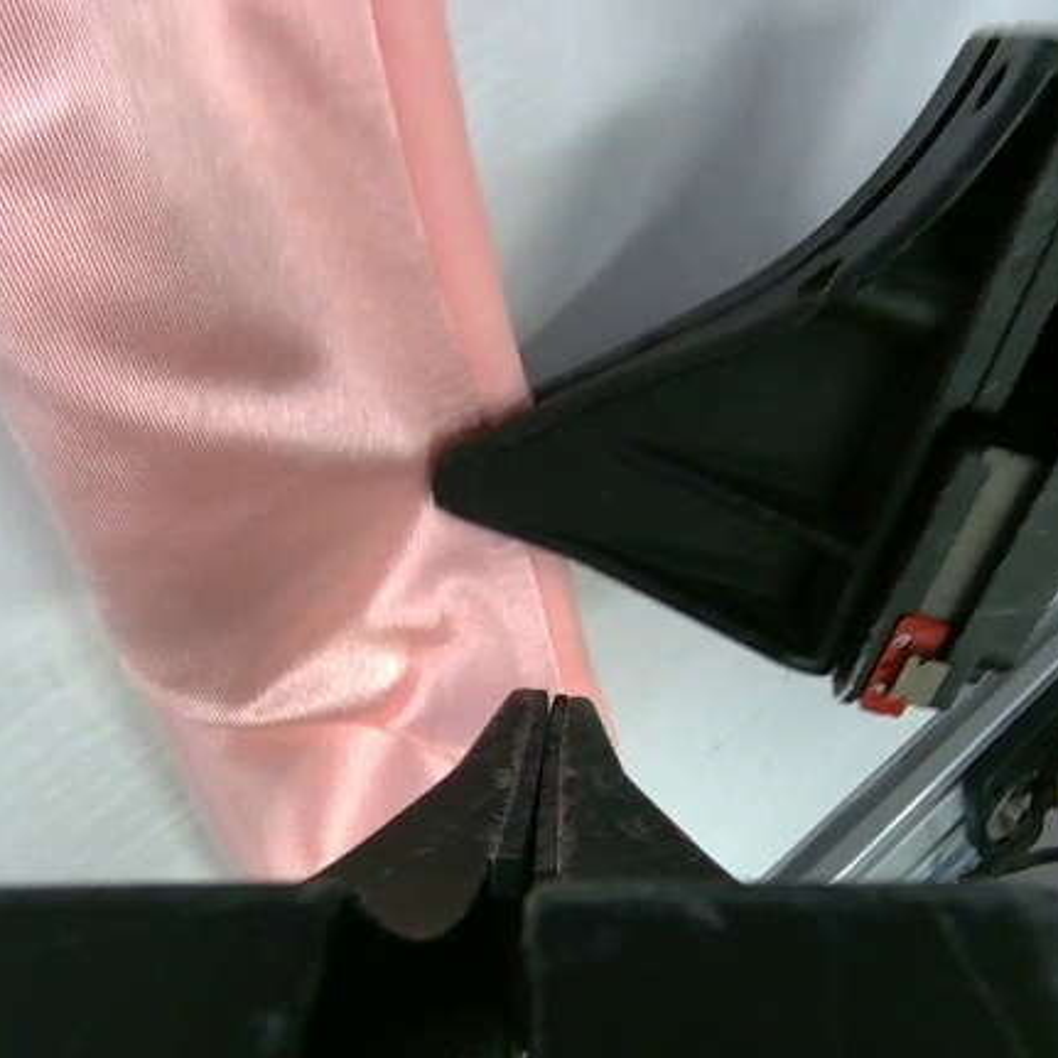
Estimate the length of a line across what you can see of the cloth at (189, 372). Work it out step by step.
True size ≈ 8.1 cm
Edge pixels: (27, 453), (485, 227)
Apparent size = sqrt((485 - 27)^2 + (453 - 227)^2) = 511 px
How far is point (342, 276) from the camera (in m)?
0.15
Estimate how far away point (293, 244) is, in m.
0.15
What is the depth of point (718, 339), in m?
0.15
